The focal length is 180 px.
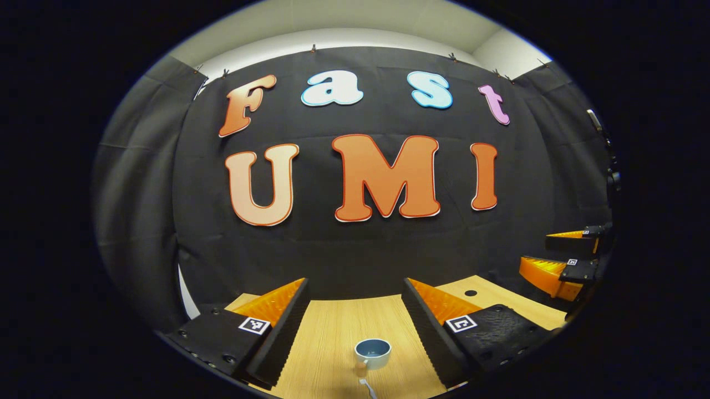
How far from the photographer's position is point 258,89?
0.531 meters

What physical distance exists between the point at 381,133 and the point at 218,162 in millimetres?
663

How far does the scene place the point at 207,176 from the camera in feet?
1.853

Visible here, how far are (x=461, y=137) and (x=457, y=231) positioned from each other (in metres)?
0.407

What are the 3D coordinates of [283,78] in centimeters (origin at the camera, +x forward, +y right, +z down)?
(53.5, -31.0, -60.1)

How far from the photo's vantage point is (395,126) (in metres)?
0.524

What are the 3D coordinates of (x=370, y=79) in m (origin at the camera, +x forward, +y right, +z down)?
(0.517, 0.061, -0.528)

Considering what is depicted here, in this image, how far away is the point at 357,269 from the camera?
0.553m

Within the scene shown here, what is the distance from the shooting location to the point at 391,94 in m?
0.517

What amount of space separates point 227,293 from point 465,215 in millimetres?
1144

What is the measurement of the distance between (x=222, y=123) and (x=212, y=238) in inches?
23.28

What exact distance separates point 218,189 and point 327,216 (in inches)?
19.16

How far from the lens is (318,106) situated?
53.3 centimetres

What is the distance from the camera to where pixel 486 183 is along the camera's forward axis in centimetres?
55.4

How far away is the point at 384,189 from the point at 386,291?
0.422m

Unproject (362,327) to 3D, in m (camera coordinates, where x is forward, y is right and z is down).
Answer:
(0.397, 0.023, 0.429)

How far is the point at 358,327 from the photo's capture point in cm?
39.4

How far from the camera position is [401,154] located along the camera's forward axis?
0.525 metres
